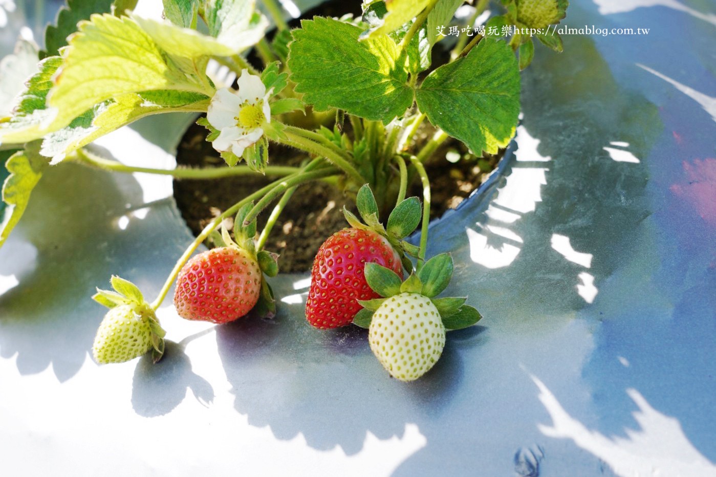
[request] gripper aperture needed for the white unripe strawberry at pixel (x=407, y=335)?
[reply] 23 mm
[request] Can you estimate how long the red ripe strawberry at pixel (x=346, y=276) is?
[reply] 35 mm
[request] Looking at this photo, what's the depth of the red ripe strawberry at pixel (x=346, y=276)?
[reply] 287 mm
